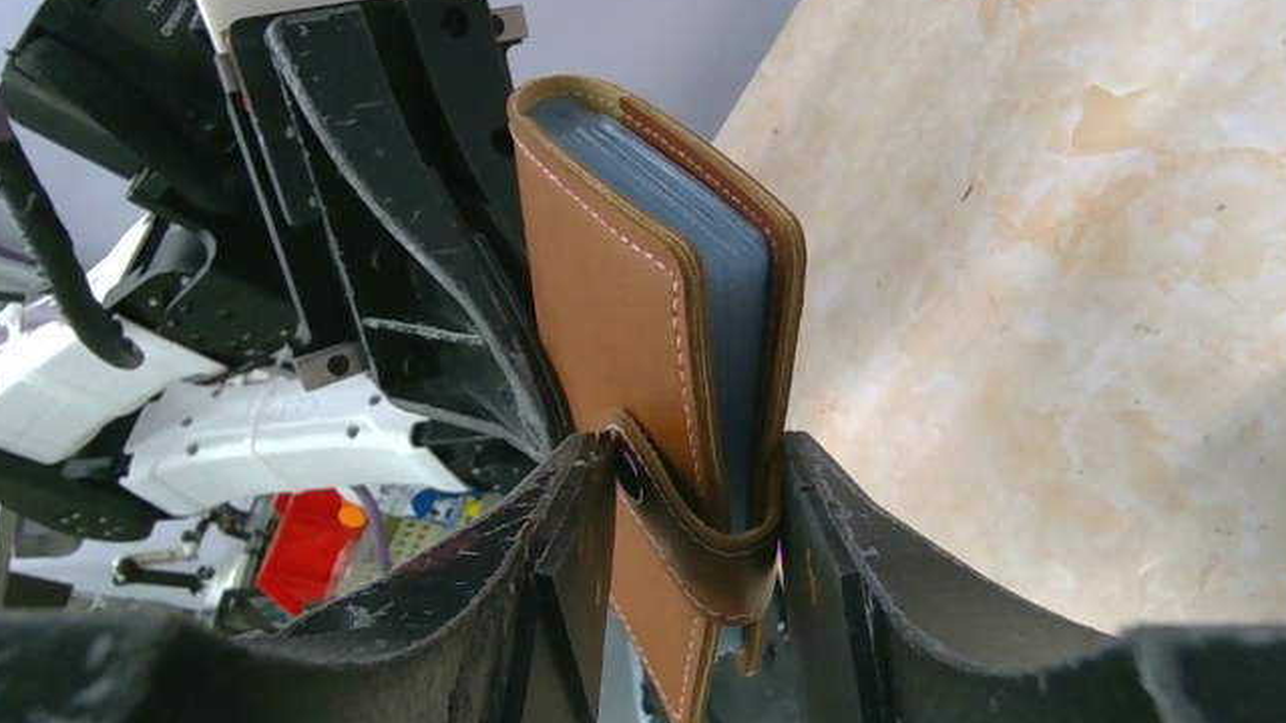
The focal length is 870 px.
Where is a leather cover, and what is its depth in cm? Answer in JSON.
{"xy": [615, 268], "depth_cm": 13.1}
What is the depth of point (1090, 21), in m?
0.356
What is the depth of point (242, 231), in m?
0.301
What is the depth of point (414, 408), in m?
0.231
